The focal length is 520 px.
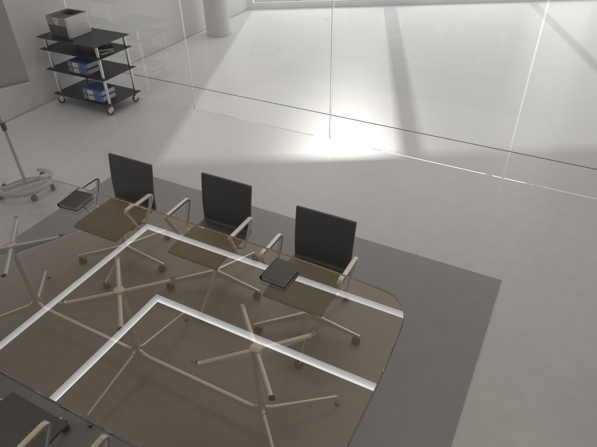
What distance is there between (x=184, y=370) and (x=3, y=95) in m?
5.30

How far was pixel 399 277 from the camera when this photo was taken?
3.99 metres

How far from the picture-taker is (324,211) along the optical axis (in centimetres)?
471

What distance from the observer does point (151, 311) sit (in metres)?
2.76

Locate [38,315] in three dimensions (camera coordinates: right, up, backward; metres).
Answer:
(-1.39, -0.49, -2.75)

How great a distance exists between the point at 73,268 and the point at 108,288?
31 centimetres

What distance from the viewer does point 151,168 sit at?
3.85m

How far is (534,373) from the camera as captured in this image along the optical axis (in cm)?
327

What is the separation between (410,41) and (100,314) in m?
3.65

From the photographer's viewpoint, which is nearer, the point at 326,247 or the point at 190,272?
the point at 190,272

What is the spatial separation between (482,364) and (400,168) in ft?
8.06

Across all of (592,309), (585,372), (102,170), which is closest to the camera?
(585,372)

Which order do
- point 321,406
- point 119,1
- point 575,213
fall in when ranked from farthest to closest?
point 119,1
point 575,213
point 321,406

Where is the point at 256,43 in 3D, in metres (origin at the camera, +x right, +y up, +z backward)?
(-0.45, 1.95, -5.59)

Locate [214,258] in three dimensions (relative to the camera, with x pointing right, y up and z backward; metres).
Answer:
(-0.50, -0.21, -3.10)

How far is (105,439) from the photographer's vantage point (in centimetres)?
227

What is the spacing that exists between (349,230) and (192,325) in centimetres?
116

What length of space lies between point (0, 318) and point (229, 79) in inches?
158

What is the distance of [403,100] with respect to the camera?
16.9 ft

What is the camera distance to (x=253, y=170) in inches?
209

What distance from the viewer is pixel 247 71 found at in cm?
585

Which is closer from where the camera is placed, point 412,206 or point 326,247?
point 326,247

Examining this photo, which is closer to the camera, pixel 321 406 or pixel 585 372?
pixel 321 406
